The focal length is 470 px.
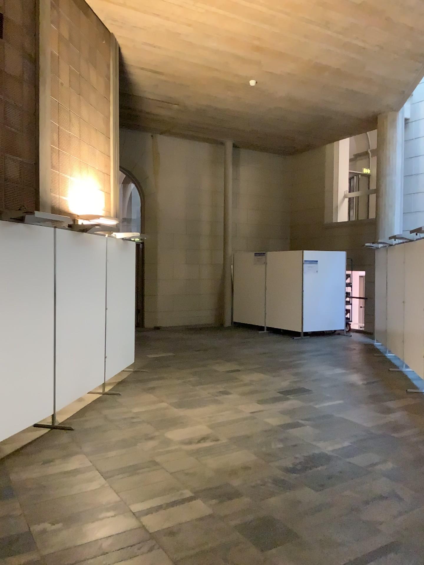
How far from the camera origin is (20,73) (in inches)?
173

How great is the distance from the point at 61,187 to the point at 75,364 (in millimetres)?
1867

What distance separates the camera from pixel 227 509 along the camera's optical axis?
2.99 metres

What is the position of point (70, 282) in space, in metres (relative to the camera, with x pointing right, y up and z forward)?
(-1.43, -0.06, 4.78)

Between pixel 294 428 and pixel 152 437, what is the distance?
133 centimetres

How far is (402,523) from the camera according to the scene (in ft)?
9.48

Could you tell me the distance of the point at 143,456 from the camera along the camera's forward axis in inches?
149

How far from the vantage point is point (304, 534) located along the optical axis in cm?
275

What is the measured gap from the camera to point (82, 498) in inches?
123

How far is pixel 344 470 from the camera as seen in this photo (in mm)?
3580

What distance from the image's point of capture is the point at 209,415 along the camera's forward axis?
4.81 metres

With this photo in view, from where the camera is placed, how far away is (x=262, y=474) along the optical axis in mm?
3496

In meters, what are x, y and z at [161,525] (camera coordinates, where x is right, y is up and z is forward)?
(-0.30, -1.49, 2.81)

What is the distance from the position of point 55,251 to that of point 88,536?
102 inches

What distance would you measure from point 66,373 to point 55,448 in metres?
0.92

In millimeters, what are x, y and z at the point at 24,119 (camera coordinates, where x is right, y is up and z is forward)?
(-1766, 1486, 4438)
